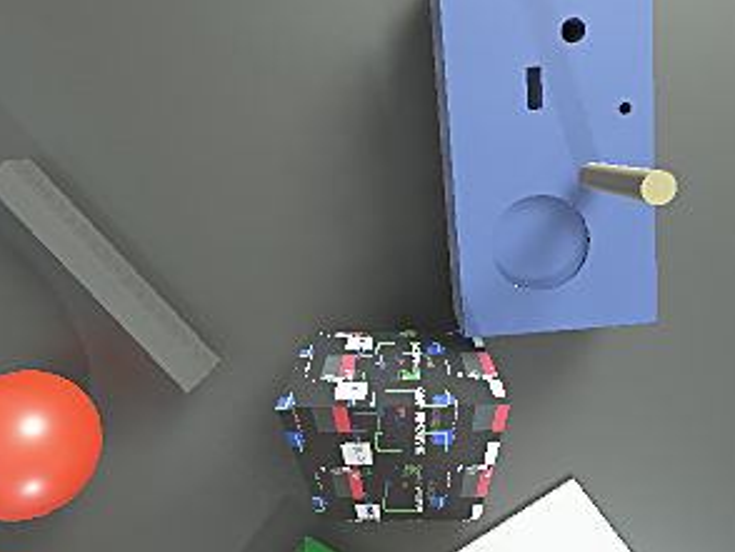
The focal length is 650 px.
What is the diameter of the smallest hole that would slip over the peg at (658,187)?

0.010 m

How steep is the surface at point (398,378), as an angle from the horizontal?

90 deg

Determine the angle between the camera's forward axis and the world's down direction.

12 deg

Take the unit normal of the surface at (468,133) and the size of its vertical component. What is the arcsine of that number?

90 deg

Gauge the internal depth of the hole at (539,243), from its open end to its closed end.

0.003 m

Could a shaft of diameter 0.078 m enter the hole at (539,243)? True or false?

false

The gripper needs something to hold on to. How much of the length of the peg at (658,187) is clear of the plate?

0.066 m

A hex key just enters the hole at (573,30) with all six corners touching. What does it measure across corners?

0.009 m

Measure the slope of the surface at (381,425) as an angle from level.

42 deg

